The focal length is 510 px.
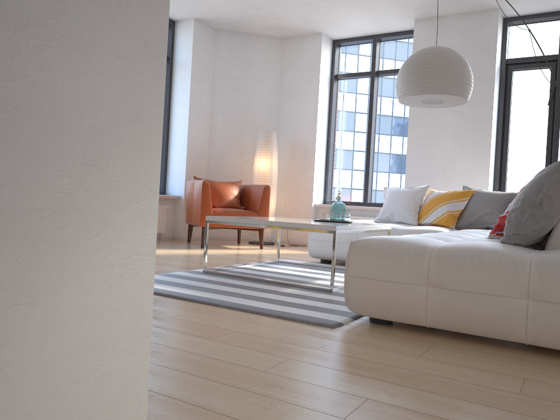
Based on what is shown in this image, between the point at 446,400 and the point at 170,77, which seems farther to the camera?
the point at 170,77

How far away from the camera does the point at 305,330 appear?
2.29 m

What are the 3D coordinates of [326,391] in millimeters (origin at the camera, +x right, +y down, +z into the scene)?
(142, 557, 1554)

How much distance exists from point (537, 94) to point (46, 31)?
6.52 meters

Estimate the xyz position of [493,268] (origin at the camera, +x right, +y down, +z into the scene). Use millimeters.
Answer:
(907, 249, 2149)

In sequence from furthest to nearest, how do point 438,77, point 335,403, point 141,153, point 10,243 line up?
point 438,77 > point 335,403 > point 141,153 > point 10,243

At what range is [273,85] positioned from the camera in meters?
7.38

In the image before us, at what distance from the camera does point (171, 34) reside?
691 cm

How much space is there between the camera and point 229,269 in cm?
410

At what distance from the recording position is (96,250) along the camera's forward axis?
708 mm

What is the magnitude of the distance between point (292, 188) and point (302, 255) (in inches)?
70.0

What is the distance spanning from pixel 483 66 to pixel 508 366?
4882 mm

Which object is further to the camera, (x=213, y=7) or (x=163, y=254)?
(x=213, y=7)

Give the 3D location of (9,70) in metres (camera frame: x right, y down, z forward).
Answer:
(-0.32, -0.16, 0.59)

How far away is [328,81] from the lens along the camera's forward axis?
7302 millimetres

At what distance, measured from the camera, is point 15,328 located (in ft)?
2.01

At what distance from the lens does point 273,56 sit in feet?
24.2

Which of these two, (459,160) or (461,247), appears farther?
(459,160)

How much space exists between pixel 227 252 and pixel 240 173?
1.98 meters

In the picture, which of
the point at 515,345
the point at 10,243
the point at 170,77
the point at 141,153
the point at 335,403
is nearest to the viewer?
the point at 10,243

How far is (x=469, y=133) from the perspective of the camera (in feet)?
19.7

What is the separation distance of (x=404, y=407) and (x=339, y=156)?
611cm

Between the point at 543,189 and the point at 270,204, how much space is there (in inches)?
187
